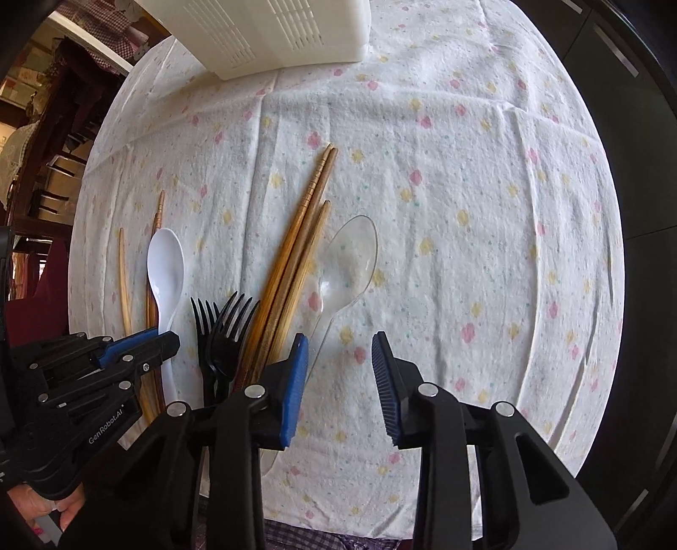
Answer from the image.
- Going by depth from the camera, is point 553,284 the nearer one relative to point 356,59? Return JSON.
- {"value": true}
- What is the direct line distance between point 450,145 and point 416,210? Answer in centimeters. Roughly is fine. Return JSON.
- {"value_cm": 5}
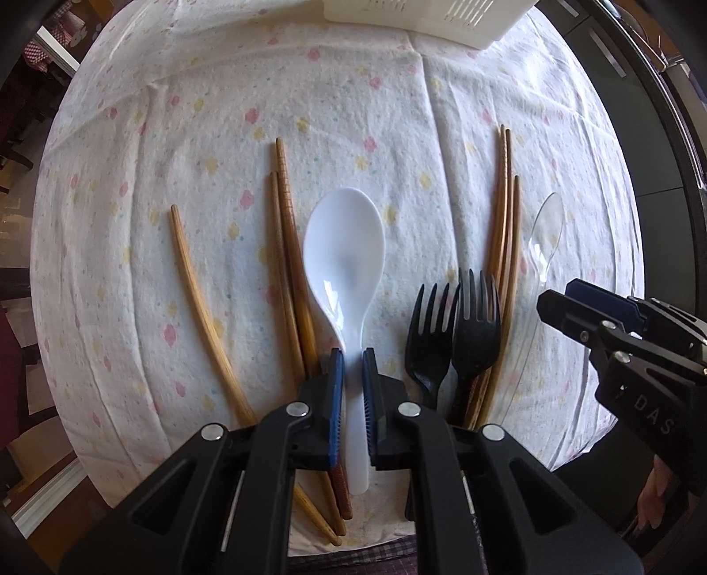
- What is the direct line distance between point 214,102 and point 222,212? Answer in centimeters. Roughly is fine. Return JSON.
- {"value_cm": 7}
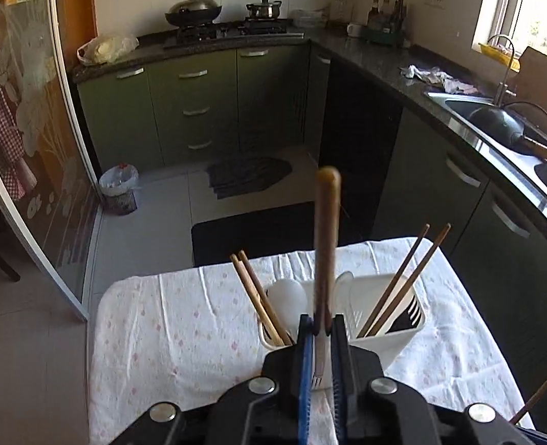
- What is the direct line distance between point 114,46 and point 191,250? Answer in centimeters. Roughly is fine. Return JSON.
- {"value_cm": 117}
